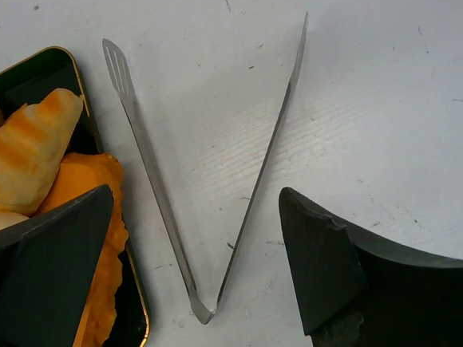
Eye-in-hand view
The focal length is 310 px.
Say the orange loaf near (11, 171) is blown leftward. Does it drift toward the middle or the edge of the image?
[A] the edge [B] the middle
A

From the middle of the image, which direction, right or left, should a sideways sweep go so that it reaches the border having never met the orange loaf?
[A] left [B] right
B

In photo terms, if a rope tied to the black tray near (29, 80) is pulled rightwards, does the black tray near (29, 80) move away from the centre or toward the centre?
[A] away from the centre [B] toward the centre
B

